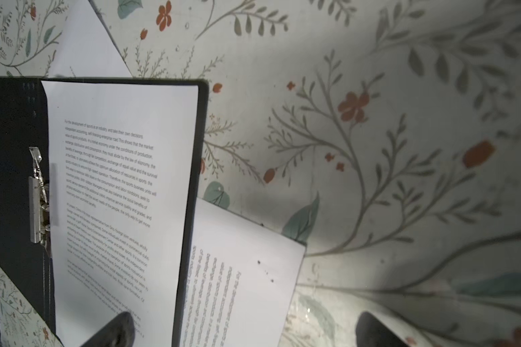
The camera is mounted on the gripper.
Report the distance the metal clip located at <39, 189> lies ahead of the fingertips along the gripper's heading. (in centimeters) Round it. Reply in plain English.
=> Only counting the approach direction, the metal clip located at <39, 189> is forward of the fingertip plane by 17 centimeters.
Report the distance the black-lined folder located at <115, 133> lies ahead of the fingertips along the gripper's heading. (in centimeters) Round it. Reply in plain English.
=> Only counting the approach direction, the black-lined folder located at <115, 133> is forward of the fingertip plane by 14 centimeters.
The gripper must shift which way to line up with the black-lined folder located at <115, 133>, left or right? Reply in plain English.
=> The black-lined folder located at <115, 133> is positioned to the gripper's left.
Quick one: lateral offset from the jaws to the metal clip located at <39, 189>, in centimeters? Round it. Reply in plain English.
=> The lateral shift required before the jaws line up with the metal clip located at <39, 189> is 22 centimeters left.
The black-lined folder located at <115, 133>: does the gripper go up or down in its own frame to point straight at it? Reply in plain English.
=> In the gripper's own frame, the vertical direction toward the black-lined folder located at <115, 133> is up.
